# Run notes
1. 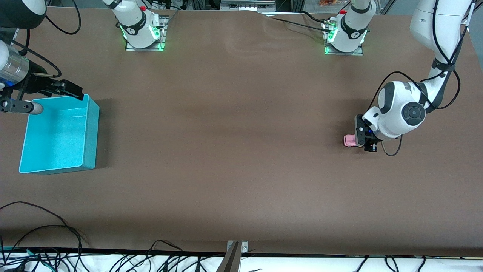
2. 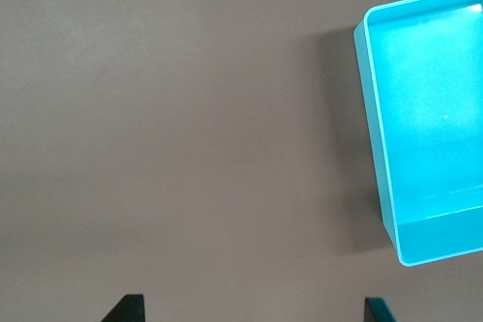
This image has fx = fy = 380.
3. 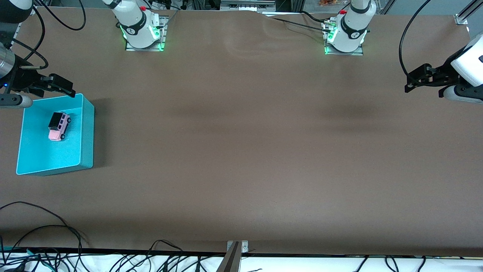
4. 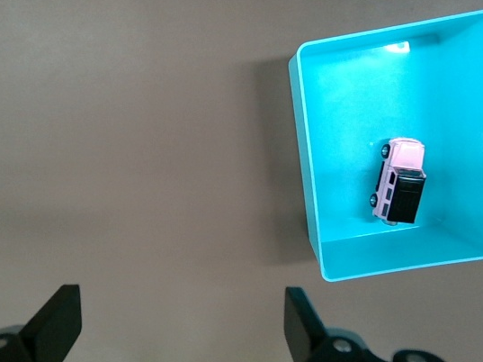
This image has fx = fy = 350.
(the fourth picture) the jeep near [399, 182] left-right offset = right by 290 millimetres
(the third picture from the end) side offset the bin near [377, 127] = right by 128 millimetres
